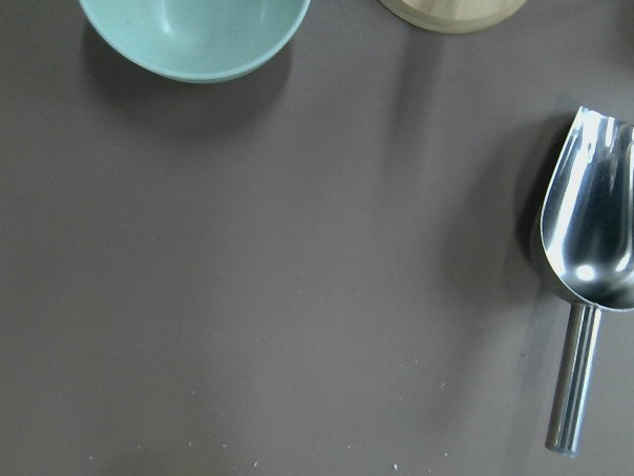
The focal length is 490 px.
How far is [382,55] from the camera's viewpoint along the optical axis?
33.8cm

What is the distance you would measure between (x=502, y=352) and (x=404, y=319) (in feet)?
0.250

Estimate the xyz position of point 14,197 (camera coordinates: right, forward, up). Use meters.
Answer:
(-0.193, 0.309, 0.026)

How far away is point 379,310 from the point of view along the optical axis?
1.110 ft

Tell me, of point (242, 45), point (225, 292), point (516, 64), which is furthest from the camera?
point (516, 64)

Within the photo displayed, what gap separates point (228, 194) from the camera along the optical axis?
1.068 ft

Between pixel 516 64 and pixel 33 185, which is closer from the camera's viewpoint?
pixel 33 185

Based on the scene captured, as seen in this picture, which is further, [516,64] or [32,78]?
[516,64]

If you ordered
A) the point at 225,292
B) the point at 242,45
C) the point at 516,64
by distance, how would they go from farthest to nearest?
the point at 516,64 → the point at 225,292 → the point at 242,45

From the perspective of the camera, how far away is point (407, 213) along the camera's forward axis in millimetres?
340

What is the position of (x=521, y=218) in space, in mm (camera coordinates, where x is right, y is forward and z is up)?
(147, 350, 14)

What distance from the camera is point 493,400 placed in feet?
1.145

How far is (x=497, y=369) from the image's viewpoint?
34.9 cm

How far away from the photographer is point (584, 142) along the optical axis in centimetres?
33.5

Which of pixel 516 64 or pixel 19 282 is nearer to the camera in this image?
pixel 19 282

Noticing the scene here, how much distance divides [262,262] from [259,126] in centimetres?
9.2

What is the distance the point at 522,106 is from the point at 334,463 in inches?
11.24

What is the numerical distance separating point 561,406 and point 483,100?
0.210 meters

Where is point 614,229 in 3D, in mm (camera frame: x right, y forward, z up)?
(204, 332, 6)

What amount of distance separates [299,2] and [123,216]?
173 millimetres

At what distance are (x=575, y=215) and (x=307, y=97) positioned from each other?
20.2 cm

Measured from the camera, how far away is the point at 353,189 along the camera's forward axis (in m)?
0.335

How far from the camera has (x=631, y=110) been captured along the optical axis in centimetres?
35.9
